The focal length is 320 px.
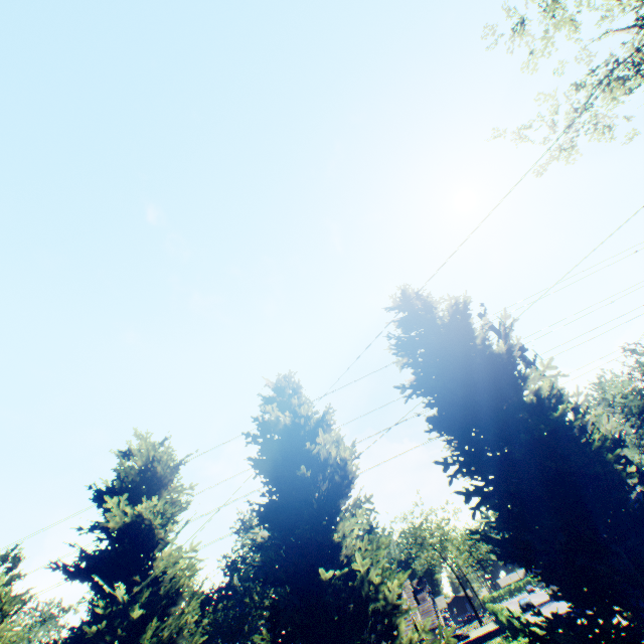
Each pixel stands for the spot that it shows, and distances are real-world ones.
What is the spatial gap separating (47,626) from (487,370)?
100759mm

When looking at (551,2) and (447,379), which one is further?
(551,2)

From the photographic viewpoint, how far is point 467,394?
8766mm

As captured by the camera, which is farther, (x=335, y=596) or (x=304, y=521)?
(x=304, y=521)

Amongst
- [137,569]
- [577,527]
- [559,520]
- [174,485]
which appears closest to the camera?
[559,520]

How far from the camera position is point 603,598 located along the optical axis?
6.43 meters

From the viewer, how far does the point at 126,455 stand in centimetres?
1152

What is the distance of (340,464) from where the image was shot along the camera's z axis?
8.52m

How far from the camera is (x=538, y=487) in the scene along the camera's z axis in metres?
6.25

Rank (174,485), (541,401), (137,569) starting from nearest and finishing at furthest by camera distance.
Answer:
(541,401) → (137,569) → (174,485)

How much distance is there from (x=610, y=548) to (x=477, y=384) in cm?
378

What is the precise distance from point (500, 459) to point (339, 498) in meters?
4.31

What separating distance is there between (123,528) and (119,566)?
106 cm

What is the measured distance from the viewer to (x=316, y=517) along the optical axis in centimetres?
802

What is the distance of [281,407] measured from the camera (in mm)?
11000

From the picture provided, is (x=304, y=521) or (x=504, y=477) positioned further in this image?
(x=304, y=521)

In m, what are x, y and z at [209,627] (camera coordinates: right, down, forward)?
(-20.53, 55.87, 58.91)

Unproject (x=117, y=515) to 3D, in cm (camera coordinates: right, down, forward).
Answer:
(-597, 564, 938)

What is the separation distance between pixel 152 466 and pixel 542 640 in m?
10.7

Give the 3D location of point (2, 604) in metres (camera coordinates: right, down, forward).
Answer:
(-9.98, 8.82, 10.06)

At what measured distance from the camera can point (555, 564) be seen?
257 inches

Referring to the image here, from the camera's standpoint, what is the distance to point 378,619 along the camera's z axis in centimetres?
702

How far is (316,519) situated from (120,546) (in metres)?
6.08
